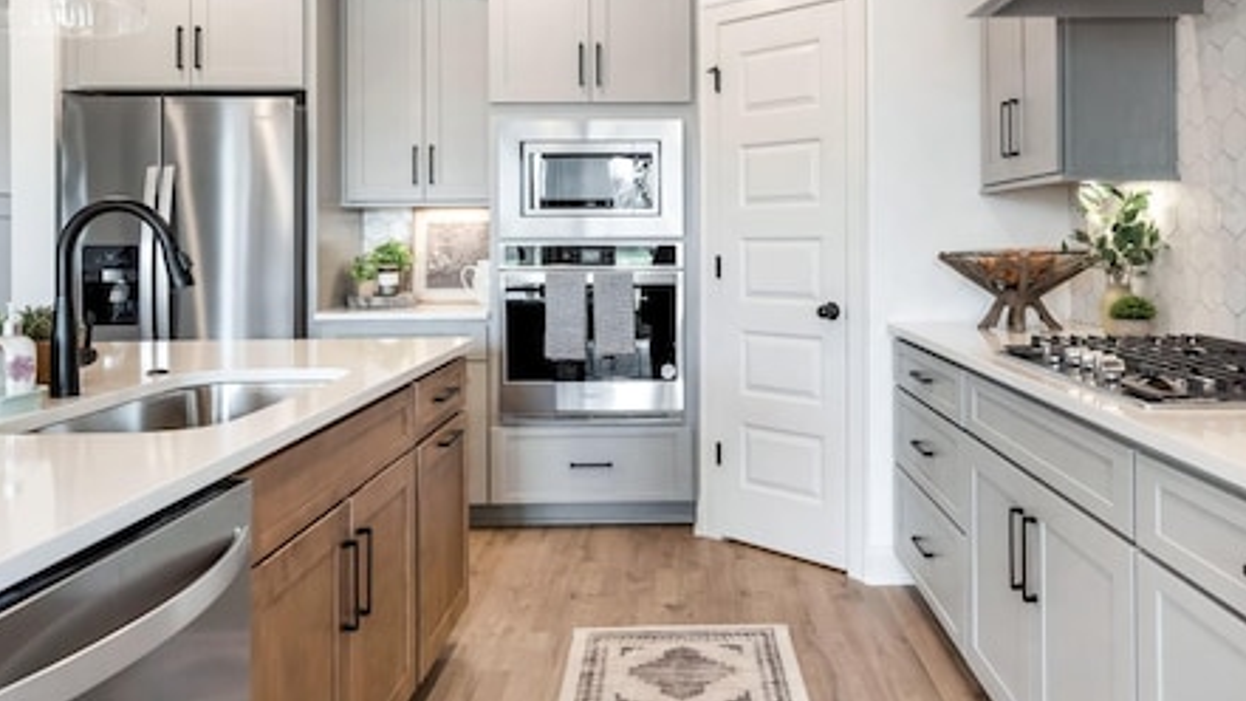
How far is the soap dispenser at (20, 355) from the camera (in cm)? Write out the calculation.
Edges: (11, 304), (24, 395)
True size ≈ 15.0 cm
Size in the image = √((24 − 11)² + (395 − 304)²) = 92 px
Focal length ≈ 930 px
Distance = focal length × true size ÷ size in the image = 930 × 15.0 ÷ 92 = 151.6 cm
